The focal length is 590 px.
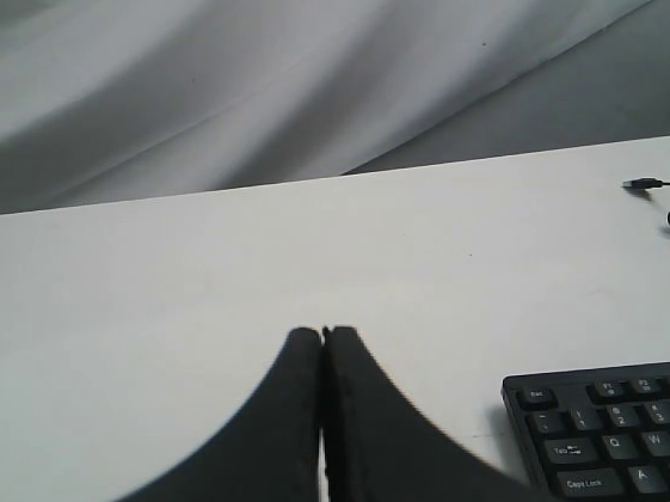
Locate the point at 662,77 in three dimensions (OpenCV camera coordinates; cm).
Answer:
(50.9, -27.1, 93.6)

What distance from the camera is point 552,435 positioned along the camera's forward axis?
0.978 ft

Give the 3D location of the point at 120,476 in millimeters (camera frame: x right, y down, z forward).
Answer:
(-126, 132, 347)

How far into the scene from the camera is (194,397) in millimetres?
394

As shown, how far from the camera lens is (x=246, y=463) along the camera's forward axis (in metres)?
0.069

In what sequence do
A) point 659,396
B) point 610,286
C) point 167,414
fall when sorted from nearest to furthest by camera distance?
point 659,396
point 167,414
point 610,286

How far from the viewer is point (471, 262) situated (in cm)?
48.7

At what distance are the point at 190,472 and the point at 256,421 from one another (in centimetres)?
1.5

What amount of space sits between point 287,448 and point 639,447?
27.0 centimetres

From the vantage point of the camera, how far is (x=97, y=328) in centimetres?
47.9

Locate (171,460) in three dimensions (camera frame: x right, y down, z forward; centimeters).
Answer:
(-9.8, 12.5, 35.4)

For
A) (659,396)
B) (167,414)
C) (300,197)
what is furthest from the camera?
(300,197)

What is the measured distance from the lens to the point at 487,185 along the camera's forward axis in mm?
600

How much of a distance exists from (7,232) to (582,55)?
33.71 inches

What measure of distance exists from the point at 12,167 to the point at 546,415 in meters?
0.947

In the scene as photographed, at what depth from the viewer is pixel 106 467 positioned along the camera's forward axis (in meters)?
0.353

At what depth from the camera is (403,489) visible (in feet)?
0.206

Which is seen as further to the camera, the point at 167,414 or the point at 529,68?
the point at 529,68

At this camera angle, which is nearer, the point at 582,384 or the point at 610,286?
the point at 582,384

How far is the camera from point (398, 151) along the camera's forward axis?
3.357ft

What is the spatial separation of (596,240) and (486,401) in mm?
206

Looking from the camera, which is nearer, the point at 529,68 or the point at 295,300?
the point at 295,300

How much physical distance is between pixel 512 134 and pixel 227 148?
48.4 centimetres
